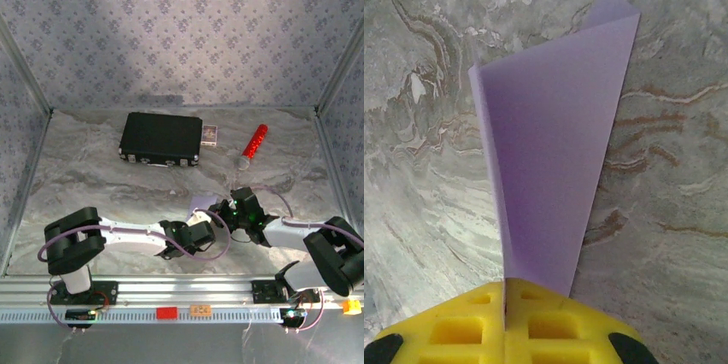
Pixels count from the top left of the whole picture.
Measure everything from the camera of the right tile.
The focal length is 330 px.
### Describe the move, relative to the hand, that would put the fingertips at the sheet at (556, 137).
17 millimeters right, 34 millimeters up and 37 millimeters forward.

